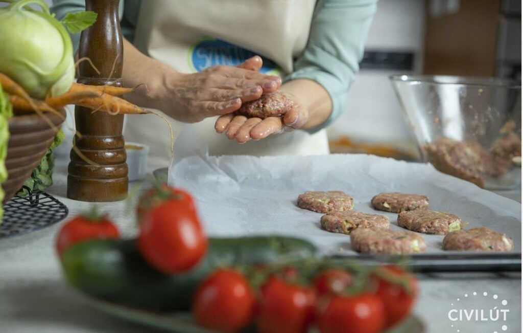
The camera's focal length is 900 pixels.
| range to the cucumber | 705 millimetres |
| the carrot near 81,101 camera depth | 951 millimetres |
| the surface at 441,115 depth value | 1399 millimetres |
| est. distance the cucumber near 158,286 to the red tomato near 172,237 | 49 millimetres |
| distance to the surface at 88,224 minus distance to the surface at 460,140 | -652 millimetres |
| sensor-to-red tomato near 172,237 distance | 681 millimetres |
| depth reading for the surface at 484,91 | 1353 millimetres |
